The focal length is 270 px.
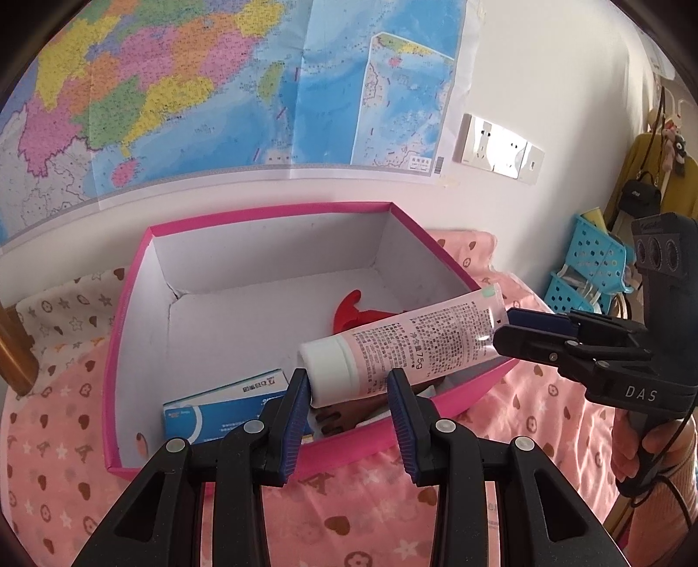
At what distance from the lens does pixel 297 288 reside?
13.33 inches

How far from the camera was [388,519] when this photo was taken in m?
0.165

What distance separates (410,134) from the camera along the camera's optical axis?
0.300 meters

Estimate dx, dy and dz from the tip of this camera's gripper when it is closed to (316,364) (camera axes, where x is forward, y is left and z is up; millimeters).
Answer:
(-15, 14, 10)

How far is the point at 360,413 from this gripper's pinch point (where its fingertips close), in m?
0.113

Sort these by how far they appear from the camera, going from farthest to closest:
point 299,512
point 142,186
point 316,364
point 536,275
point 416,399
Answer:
point 536,275, point 142,186, point 299,512, point 316,364, point 416,399

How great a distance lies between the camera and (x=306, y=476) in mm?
181

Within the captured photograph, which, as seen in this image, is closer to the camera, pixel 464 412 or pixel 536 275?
pixel 464 412

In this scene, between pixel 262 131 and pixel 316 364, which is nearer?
pixel 316 364

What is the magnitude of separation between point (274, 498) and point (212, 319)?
203 millimetres

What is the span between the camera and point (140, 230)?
24.3cm

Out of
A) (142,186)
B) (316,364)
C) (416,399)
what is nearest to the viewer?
(416,399)

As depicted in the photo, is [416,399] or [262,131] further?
[262,131]

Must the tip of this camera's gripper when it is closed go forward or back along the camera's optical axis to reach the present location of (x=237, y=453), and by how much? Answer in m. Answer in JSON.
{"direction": "back", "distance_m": 0.067}

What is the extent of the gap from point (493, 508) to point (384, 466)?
0.109m

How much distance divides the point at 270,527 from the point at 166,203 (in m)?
0.339

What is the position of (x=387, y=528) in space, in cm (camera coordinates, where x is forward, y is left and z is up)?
(15.8, -2.9, -17.6)

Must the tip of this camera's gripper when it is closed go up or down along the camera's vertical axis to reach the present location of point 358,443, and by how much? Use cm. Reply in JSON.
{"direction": "down", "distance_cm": 4.6}

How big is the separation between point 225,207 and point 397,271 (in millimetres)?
228

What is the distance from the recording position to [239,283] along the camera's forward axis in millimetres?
318

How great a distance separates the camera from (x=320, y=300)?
1.081 ft

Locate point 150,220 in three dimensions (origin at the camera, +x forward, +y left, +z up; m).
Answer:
(0.244, 0.238, 0.103)

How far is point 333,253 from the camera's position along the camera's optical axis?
0.346m

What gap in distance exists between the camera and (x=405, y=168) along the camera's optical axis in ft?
1.100

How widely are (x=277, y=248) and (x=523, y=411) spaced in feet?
1.152

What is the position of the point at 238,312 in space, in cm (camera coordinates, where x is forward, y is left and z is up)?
(29.5, 13.0, -0.6)

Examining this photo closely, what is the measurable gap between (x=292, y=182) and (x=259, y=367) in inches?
8.50
